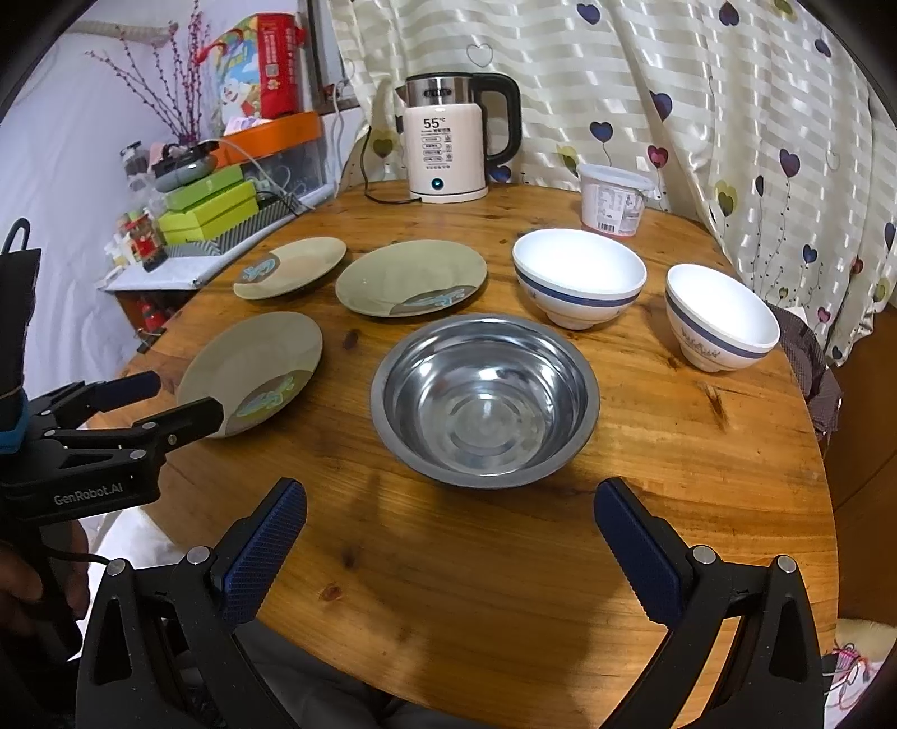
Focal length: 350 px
Which side of the image would the white bowl at (581, 277) move toward on its way to the kettle, the left or the right?
A) right B) left
B
Relative to the white bowl at (581, 277), is the kettle closer to or farther from the camera?
A) closer B) farther
B
Is the measured width of the steel bowl at (481, 401) below 2.2 in?
A) No B) Yes
A
Which way, closer to the camera or farther from it, must the kettle be carried to arrive at the steel bowl at (481, 401)?
A) farther B) closer
B
With the steel bowl at (481, 401) as the fixed target, is the kettle moved down or up in the image?
A) down B) up
A
